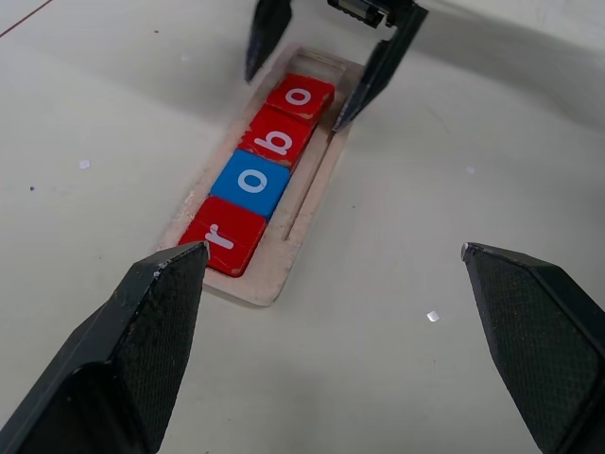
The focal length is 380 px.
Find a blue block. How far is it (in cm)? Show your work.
Pixel: (250, 182)
Edges: (223, 169), (281, 195)
Apparent size = sqrt((281 - 223)^2 + (195 - 169)^2) = 64 px
Actual size ≈ 3.2 cm
Depth = focal length * actual size / apparent size = 380 * 3.2 / 64 = 19.0 cm
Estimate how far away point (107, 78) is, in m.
0.215
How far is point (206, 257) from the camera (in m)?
0.103
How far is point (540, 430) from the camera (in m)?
0.069
